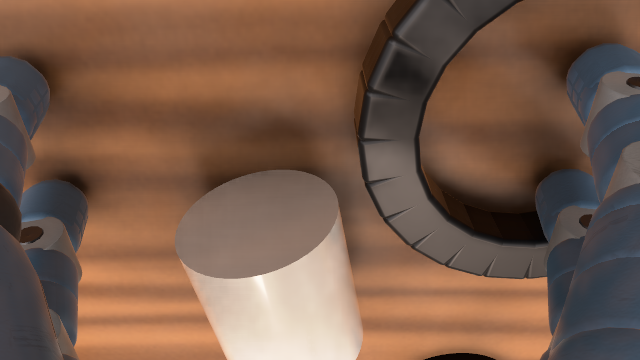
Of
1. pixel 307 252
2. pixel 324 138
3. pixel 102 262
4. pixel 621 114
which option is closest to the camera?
pixel 621 114

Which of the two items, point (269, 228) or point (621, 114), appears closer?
point (621, 114)

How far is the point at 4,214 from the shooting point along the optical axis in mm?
78

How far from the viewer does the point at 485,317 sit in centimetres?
18.8

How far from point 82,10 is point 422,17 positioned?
0.082 m

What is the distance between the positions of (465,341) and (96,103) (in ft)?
0.522

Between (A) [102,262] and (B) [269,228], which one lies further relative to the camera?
(A) [102,262]

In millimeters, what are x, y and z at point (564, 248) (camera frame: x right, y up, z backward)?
(59, -16, -118)

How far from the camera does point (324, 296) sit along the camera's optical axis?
0.124m

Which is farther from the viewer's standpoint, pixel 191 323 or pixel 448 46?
pixel 191 323

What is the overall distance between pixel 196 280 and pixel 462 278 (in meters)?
0.099

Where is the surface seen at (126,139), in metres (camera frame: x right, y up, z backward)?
(-0.056, 0.012, -0.141)

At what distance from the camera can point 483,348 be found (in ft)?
0.651

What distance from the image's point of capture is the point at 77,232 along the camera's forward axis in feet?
0.437

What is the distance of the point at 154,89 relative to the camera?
0.434 feet

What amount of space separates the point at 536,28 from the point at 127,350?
18.4 centimetres

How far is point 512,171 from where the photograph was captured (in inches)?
5.89

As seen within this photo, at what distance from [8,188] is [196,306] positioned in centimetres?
10.7

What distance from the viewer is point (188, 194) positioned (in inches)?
5.99

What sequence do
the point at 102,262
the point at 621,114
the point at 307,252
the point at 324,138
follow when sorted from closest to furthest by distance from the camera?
1. the point at 621,114
2. the point at 307,252
3. the point at 324,138
4. the point at 102,262

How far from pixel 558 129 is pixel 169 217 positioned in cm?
12.1

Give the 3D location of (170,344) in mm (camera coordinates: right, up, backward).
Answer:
(-59, -65, -193)

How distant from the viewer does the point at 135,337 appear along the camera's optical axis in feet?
0.625
